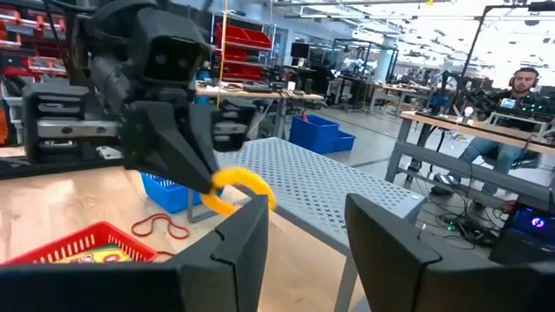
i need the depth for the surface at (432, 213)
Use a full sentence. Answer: The surface at (432, 213) is at a depth of 244 centimeters.
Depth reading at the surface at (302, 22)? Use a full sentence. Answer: Along the camera's viewing axis, the surface at (302, 22) is 517 centimeters out.
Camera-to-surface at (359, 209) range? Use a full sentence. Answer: The estimated depth of the surface at (359, 209) from the camera is 9 centimeters.
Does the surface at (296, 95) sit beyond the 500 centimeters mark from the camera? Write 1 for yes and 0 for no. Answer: 0
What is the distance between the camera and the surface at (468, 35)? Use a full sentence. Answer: From the viewpoint of this photo, the surface at (468, 35) is 448 centimeters away.
